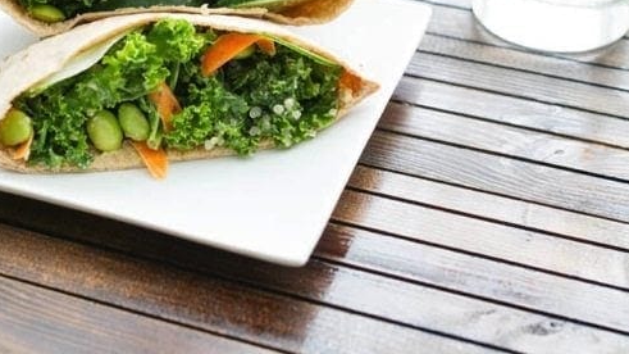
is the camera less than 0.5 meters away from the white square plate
No

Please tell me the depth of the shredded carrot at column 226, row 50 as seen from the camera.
Roughly 0.740 meters

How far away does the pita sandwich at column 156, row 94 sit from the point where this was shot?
Roughly 0.739 meters

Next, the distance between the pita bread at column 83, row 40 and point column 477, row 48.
Roughly 0.202 meters

